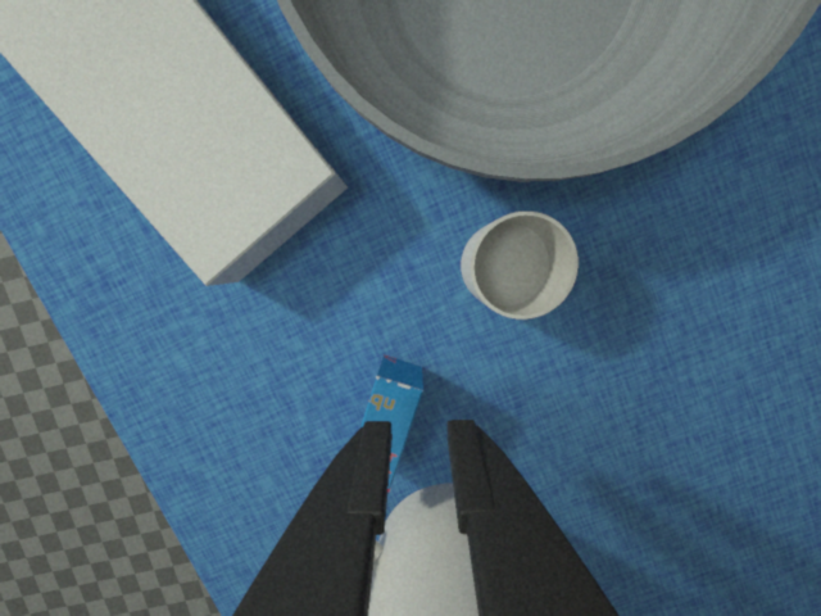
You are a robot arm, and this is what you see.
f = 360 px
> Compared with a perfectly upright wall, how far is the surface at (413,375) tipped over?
approximately 0 degrees
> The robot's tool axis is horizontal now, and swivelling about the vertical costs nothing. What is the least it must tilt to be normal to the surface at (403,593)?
approximately 3 degrees
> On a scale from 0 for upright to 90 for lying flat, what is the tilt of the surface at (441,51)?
approximately 90 degrees
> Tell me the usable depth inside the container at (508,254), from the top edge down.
approximately 2.5 centimetres
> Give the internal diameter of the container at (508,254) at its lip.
approximately 3.7 centimetres
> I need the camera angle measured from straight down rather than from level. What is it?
approximately 8 degrees
